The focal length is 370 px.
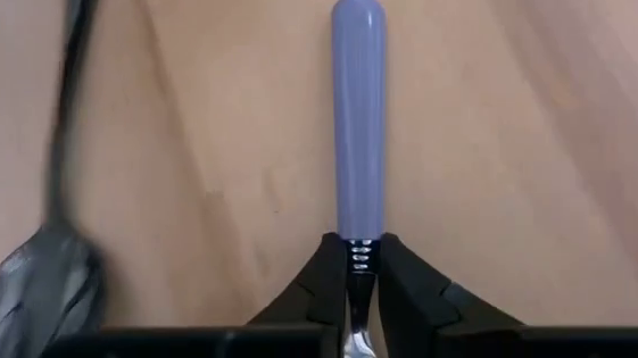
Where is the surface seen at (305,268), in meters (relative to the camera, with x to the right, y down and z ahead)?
(-0.003, 0.020, 0.080)

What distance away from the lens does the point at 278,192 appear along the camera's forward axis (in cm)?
11.6

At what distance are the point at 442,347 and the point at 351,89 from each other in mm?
77

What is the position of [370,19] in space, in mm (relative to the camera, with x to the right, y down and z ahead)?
(16, -50, 115)

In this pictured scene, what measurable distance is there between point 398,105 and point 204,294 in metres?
0.08

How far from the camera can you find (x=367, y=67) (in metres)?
0.11

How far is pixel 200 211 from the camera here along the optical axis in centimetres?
11.7

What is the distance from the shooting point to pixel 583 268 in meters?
0.10

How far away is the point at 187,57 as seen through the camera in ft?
0.42

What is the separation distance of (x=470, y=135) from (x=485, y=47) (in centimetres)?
3.1

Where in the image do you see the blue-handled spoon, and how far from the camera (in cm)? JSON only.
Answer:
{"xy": [357, 115], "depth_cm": 11.0}

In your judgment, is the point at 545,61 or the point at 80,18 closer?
the point at 545,61

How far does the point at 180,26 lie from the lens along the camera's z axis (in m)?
0.13

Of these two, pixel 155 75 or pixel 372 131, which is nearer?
pixel 372 131

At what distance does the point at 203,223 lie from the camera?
11.6cm

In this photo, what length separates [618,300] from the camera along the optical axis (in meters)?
0.10

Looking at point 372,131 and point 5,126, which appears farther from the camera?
point 5,126

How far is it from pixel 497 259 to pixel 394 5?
3.52 inches
